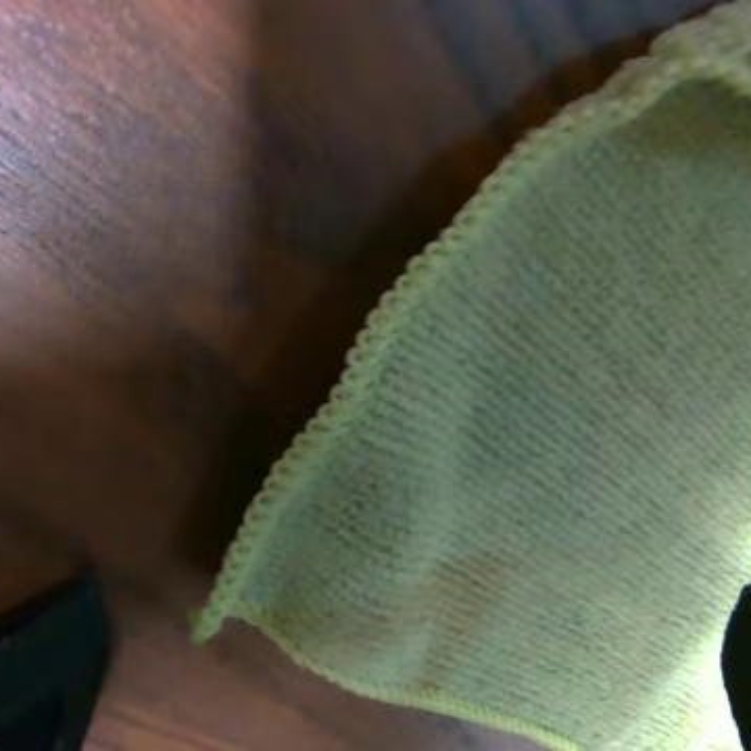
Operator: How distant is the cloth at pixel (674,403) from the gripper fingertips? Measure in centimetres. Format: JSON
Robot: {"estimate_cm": 6.1}
